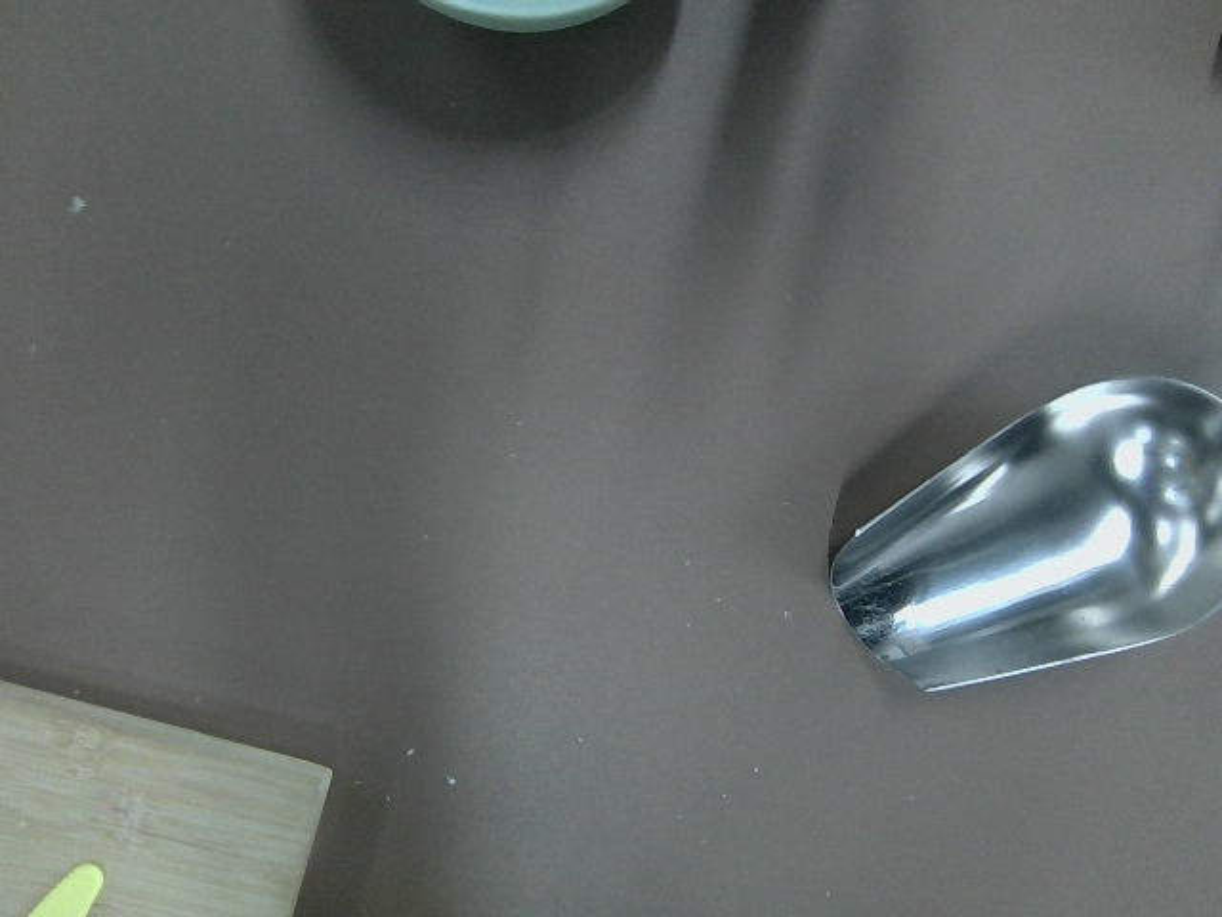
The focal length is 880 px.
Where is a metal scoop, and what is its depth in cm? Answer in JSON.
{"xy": [1041, 545], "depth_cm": 32.4}
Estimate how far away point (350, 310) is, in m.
0.32
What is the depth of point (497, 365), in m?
0.32
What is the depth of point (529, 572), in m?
0.33
